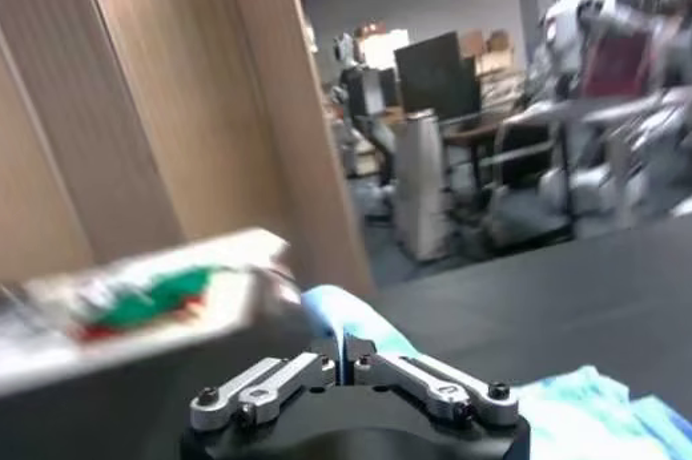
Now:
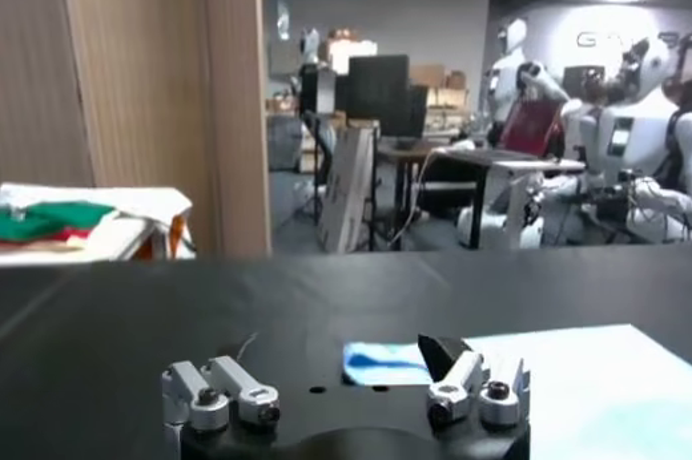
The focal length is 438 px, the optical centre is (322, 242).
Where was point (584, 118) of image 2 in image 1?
[673, 42]
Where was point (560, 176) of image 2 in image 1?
[661, 111]
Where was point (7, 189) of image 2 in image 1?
[119, 267]
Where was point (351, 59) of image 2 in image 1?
[396, 52]
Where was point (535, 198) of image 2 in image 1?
[635, 145]
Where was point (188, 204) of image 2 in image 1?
[281, 242]
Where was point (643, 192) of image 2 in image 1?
out of view
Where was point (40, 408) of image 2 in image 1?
out of view
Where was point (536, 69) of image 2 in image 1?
[598, 5]
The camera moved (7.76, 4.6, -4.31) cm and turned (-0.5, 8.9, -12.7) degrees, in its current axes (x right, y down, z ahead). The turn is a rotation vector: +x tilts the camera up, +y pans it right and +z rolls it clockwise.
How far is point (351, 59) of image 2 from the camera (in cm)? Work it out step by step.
Same point in image 1: (396, 52)
Lens distortion: small
With the camera's turn undone = (396, 52) rotated by (0.5, -8.9, 12.7) degrees = (367, 65)
Disparity in x = 367 − 351 = 16 px
Pixels from centre = 367 − 322 = 45 px
Depth = (focal length × move right − pixels from centre × move ahead) ÷ disparity = (438 × 7.76 − 45 × (-4.31)) ÷ 16 = (3398.88 − (-193.95)) ÷ 16 = 3592.83 ÷ 16 = 224.6 cm
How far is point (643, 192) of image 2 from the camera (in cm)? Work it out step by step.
Same point in image 1: out of view, so can't triangulate
Estimated depth ≈ 150.6 cm
